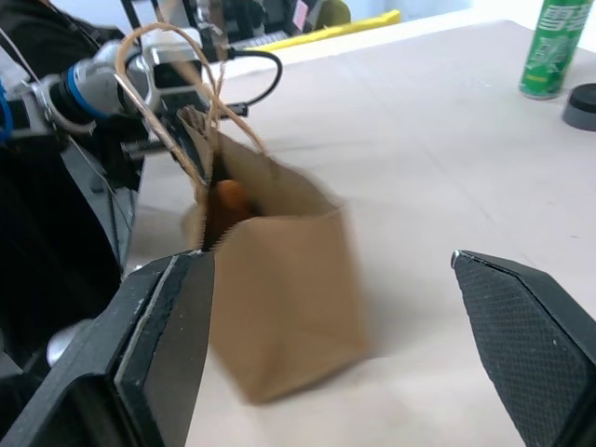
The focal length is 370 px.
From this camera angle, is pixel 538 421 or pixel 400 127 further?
pixel 400 127

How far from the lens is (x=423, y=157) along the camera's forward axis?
0.437 metres

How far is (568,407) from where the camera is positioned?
61 mm

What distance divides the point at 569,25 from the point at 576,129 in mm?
142

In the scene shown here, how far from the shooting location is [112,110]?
0.405 meters

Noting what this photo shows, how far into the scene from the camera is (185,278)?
7.4 cm

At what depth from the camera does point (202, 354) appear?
8.6 centimetres

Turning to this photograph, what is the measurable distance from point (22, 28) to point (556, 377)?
3.558 feet

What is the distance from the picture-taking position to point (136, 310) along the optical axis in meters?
0.065

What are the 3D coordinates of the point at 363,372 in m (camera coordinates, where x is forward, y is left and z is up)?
(0.256, -0.048, -0.104)

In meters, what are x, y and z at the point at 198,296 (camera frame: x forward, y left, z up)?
(0.083, 0.022, -0.017)

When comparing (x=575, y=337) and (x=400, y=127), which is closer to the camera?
(x=575, y=337)

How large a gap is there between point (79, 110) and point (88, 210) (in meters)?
0.519

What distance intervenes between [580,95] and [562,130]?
4.3 centimetres

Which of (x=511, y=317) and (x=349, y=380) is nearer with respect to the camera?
(x=511, y=317)

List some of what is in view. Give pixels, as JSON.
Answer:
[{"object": "orange-brown toy", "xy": [228, 199]}]

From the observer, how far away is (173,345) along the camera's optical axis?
0.218ft

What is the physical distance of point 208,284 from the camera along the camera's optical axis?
0.307 feet
